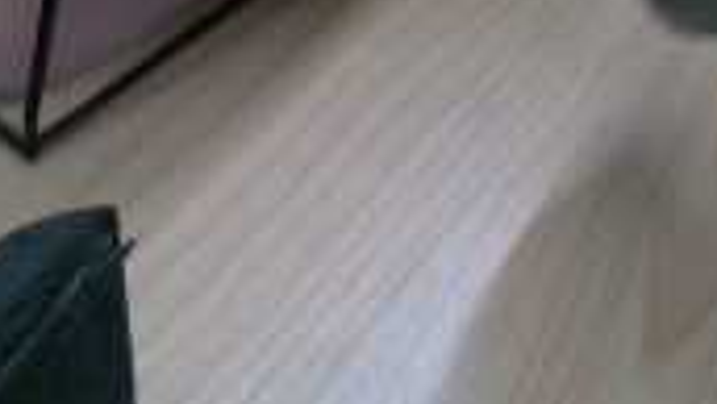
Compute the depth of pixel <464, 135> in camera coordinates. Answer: Roughly 23.4 centimeters.
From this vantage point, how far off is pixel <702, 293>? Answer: Roughly 20.7 centimeters.
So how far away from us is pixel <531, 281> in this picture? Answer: Roughly 20.8 centimeters.
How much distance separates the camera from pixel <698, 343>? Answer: Roughly 19.9 centimeters.
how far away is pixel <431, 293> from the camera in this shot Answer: Roughly 20.5 centimeters.
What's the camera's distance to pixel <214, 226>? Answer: Roughly 21.4 centimeters.
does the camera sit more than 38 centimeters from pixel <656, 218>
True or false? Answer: False.
